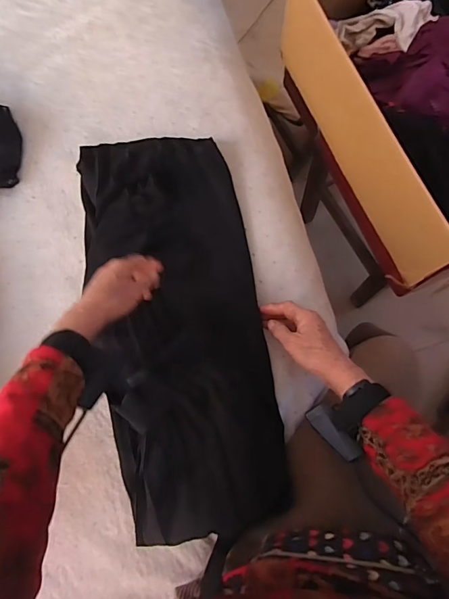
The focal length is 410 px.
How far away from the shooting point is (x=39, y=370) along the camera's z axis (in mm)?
381

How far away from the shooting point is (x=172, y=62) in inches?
25.06

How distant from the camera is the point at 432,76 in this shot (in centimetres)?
56.9

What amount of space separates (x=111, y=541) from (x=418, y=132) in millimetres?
649

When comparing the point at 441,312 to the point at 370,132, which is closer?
the point at 370,132

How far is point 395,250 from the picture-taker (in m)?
0.601

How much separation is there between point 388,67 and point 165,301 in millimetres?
456

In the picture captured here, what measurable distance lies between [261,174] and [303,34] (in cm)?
20.2

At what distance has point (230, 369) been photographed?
0.505m

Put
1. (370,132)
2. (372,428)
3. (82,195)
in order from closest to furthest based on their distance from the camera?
(372,428) → (370,132) → (82,195)

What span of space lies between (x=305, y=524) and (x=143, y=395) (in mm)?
232

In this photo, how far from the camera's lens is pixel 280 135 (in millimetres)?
1215

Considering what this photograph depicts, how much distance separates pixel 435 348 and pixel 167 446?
3.095 ft

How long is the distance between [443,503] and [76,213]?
55.2 centimetres

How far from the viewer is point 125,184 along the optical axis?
581mm

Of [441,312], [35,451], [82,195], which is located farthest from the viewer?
[441,312]

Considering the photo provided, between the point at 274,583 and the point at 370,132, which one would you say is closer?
the point at 274,583

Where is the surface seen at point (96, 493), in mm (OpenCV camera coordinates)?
(-164, 249, 529)

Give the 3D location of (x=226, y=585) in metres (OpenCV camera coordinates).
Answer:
(0.002, 0.281, 0.407)

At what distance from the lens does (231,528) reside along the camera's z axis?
459 mm

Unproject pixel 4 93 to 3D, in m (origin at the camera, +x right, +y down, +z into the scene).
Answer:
(-0.334, -0.312, 0.627)

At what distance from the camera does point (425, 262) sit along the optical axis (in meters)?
0.540

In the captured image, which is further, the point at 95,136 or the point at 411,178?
the point at 95,136
